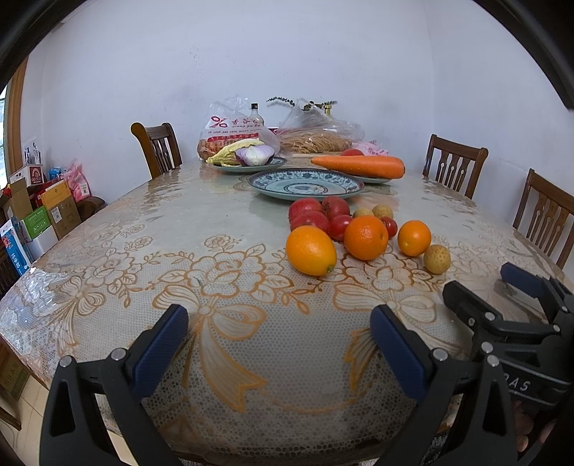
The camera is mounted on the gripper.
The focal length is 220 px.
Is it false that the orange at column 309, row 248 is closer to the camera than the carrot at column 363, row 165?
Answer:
no
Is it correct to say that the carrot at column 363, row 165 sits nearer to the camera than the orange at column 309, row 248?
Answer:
no
